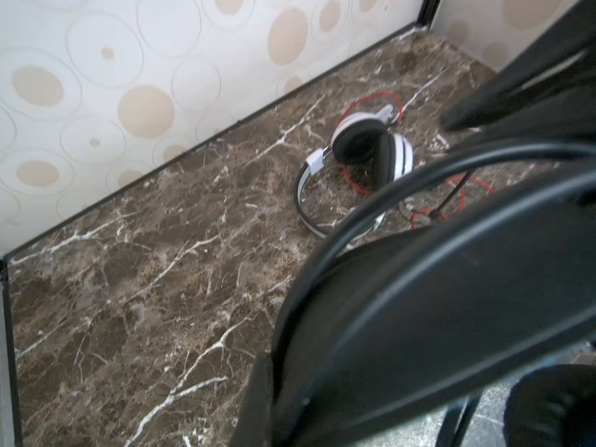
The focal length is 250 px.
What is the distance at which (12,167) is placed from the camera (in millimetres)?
396

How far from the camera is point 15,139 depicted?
374mm

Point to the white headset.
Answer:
(370, 155)

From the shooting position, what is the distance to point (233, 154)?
0.544 m

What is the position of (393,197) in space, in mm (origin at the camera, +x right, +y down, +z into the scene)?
(27, -7, 75)

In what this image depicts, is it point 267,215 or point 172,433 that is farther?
point 267,215

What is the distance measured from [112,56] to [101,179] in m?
0.238

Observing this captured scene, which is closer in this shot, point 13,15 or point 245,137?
point 13,15

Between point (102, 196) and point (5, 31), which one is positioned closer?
point (5, 31)

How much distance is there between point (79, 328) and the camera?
0.408 metres

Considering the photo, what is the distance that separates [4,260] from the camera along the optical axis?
482 mm

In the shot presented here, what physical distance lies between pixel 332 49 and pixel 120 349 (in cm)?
75.0

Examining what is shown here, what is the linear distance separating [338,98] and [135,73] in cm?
41.8

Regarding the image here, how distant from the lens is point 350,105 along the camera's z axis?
58.5 centimetres

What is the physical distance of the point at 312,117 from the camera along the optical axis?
57.5 cm

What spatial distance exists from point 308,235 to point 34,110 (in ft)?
1.590

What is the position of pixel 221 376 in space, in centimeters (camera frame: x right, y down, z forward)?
(-11.9, 21.8, 37.6)

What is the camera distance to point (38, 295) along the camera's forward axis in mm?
433
